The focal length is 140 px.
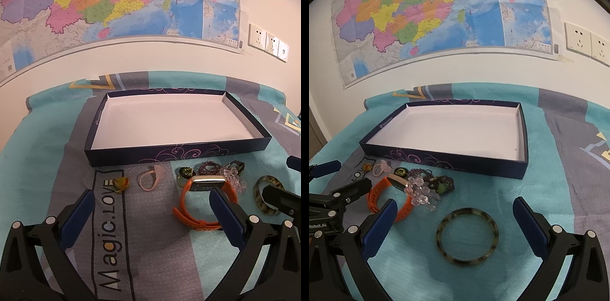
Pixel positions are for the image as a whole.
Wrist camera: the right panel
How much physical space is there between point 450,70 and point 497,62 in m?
0.14

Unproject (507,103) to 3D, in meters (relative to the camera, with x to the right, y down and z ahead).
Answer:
(0.106, -0.105, 0.290)

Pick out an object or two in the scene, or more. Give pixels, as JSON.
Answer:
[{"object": "clear beads", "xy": [421, 196]}, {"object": "tortoiseshell bangle", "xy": [467, 236]}, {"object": "empty tray", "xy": [521, 148]}]

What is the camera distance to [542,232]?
0.201 feet

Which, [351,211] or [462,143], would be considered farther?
[462,143]

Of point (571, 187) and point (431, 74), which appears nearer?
point (571, 187)

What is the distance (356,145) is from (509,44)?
480 mm

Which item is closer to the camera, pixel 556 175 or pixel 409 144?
pixel 556 175

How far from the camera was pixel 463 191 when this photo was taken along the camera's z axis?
16.8cm

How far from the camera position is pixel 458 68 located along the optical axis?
378 mm

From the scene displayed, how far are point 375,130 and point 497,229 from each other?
0.30 m

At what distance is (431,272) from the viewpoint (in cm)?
9.6

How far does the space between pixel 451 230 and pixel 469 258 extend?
0.04 meters

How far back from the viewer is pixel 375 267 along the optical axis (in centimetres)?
9.4

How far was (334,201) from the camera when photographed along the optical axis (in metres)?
0.08

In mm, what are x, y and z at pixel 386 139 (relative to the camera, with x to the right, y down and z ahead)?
(-159, -27, 284)

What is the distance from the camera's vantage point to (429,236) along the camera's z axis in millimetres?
126

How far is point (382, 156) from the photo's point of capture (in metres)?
0.23
